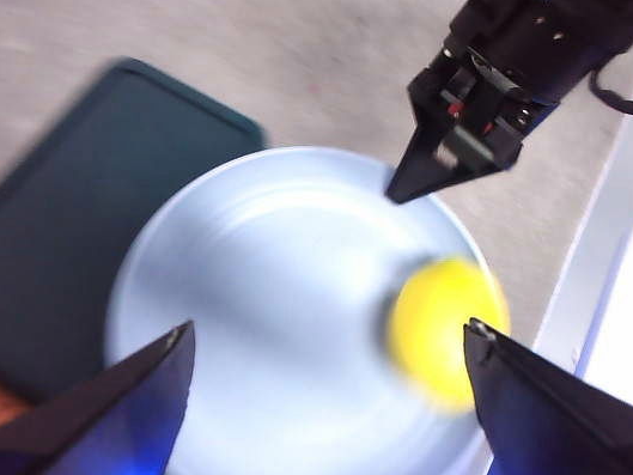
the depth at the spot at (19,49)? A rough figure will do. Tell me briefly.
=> Close to 49 cm.
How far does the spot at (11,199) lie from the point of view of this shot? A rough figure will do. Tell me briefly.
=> Approximately 43 cm.
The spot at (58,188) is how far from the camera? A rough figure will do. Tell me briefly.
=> 43 cm, roughly.
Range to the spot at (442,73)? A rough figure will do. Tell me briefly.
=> Depth: 30 cm.
